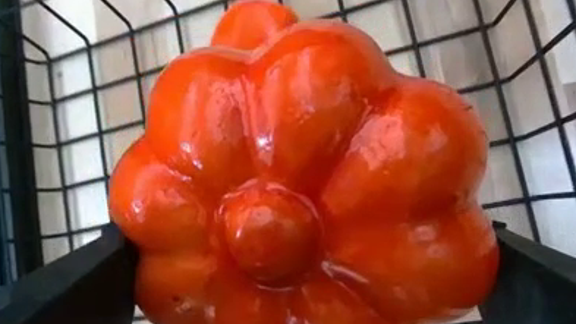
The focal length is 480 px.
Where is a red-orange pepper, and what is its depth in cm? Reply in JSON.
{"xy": [298, 201], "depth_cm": 8.6}
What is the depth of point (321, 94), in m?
0.083
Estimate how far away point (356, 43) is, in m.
0.087
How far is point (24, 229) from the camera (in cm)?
26.1
